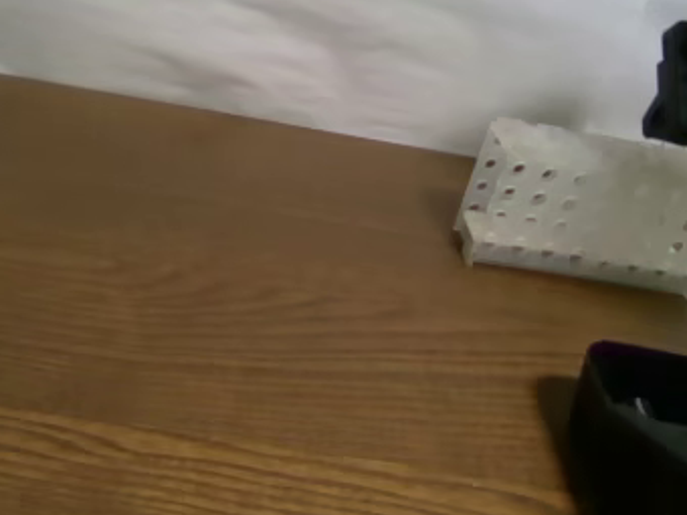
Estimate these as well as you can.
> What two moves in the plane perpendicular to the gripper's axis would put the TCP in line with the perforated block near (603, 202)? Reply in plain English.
Shift 0.214 metres to the right and 0.130 metres down.
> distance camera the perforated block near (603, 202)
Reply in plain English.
Its depth is about 0.457 metres.
